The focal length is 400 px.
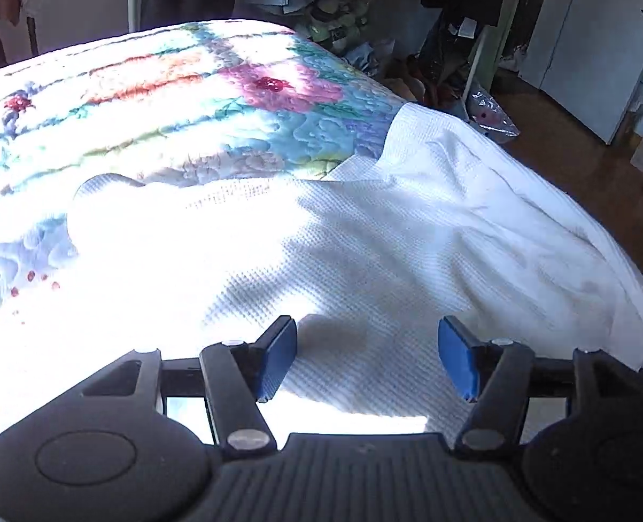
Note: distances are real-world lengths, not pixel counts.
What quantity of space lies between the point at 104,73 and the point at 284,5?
2.203 ft

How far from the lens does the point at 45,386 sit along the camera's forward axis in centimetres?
17.3

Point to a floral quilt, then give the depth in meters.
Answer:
(155, 88), 0.420 meters

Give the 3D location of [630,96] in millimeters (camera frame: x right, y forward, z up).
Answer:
(1871, 1741, 982)

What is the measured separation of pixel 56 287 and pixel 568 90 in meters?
2.937

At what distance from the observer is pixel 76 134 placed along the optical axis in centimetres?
34.1

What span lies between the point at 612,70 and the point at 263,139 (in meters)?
2.580

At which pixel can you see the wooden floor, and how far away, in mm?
[598,179], 1673 mm

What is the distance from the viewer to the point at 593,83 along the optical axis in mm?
1970

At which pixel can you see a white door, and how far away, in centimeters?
(604, 24), 171.8 centimeters

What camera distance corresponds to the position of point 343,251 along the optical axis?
0.699 feet

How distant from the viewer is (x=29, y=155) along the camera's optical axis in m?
0.313

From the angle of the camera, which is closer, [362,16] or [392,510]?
[392,510]

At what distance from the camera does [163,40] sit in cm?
54.4

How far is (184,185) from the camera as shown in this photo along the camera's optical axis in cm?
30.1

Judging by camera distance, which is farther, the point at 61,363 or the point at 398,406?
the point at 61,363

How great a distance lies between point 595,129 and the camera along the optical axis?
2.059m

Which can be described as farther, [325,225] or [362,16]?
[362,16]

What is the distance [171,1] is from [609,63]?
2.483 m

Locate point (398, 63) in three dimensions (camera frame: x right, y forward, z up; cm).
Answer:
(30.7, 148.9, 81.7)
